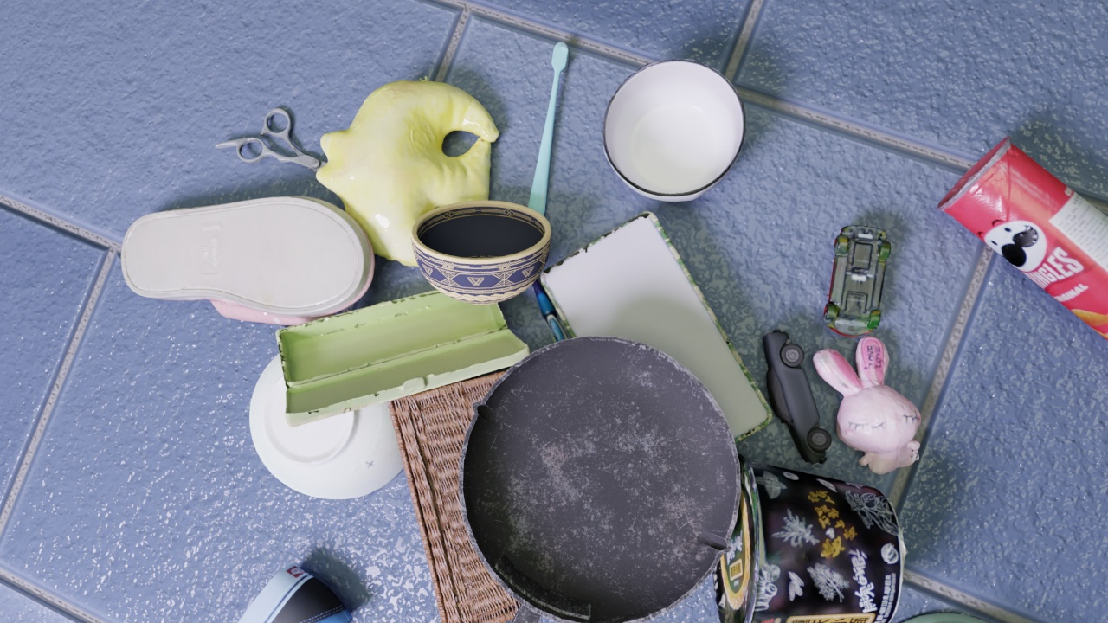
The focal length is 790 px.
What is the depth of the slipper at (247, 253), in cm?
72.4
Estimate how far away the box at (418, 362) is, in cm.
64.1
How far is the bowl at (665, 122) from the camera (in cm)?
66.7
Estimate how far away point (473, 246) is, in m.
0.626
